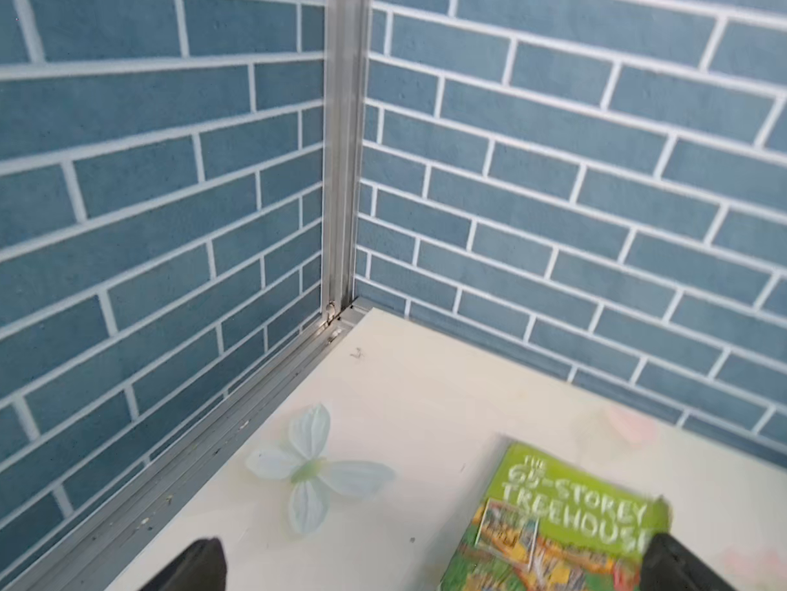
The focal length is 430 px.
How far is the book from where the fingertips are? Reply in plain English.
approx 0.222m

